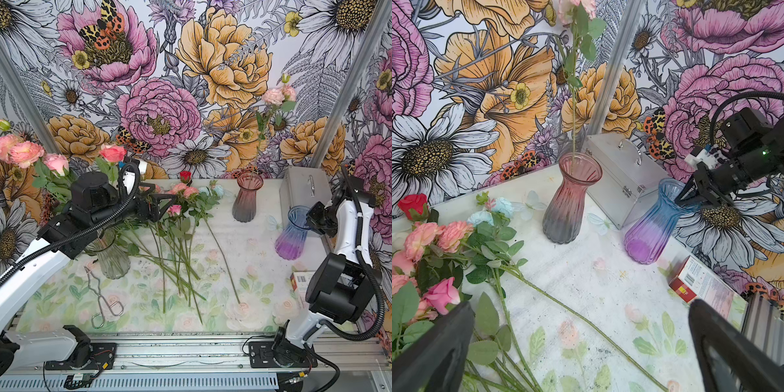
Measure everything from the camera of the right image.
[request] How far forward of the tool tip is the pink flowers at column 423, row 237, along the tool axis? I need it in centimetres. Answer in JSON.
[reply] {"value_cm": 26.3}
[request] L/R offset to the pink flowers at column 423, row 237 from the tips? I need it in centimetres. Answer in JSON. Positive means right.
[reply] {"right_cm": -29.5}
